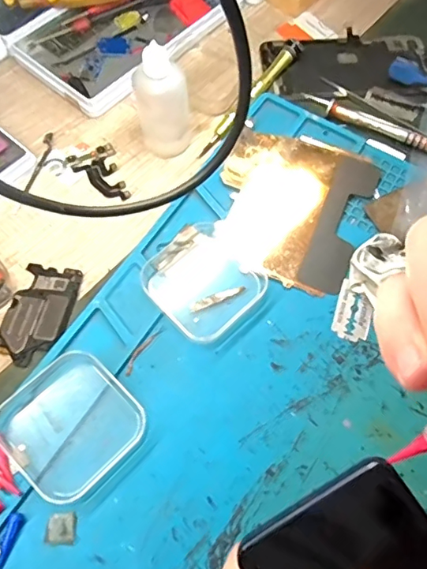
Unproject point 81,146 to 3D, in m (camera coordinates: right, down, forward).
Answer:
(-0.095, -0.101, 0.383)

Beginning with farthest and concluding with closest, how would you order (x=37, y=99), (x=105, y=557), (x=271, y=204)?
(x=37, y=99)
(x=271, y=204)
(x=105, y=557)

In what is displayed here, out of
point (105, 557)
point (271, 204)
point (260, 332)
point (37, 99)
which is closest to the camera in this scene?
point (105, 557)

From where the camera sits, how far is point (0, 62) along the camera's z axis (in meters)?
0.413

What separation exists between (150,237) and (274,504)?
0.584 ft

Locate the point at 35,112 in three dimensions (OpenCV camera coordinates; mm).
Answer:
(-133, -130, 397)

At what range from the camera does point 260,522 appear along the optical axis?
0.266 metres

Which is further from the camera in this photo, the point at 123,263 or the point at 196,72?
the point at 196,72

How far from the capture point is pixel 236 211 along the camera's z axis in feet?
1.126

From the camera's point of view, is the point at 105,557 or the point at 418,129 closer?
the point at 105,557

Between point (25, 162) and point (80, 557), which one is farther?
point (25, 162)

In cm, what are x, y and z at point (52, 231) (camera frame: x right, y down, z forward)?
(-10.6, -3.6, 35.2)

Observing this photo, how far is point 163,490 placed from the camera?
0.277 meters

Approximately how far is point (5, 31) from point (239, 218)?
26.1 cm

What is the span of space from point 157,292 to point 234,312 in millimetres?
49

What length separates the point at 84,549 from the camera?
266 millimetres

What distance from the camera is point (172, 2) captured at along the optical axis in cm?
44.0

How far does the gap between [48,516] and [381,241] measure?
24.6 cm

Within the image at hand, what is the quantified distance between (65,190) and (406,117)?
0.260 meters

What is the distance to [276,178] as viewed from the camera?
13.80 inches

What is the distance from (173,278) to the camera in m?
0.322

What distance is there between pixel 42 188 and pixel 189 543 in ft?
0.815

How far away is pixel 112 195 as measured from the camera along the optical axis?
36.2 centimetres
